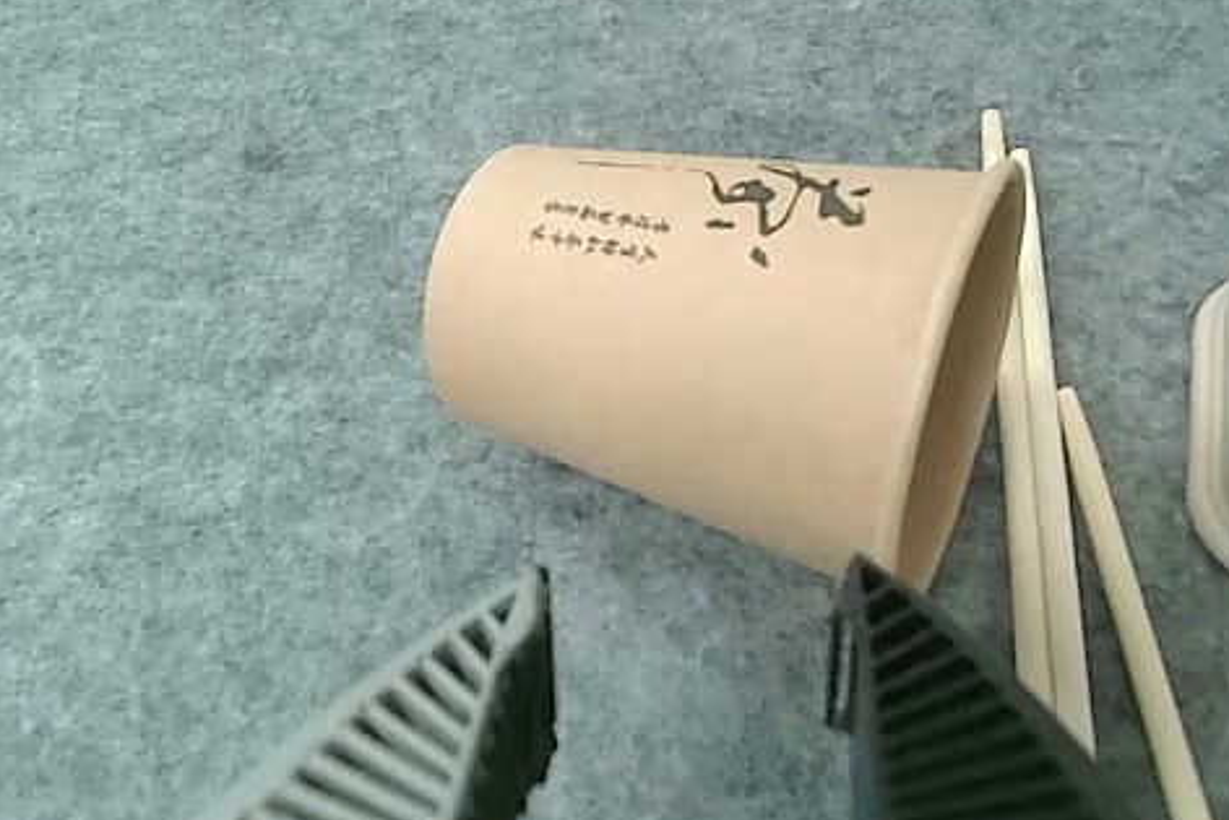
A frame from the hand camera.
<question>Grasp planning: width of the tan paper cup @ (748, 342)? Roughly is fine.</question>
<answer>Just about 5 cm.</answer>
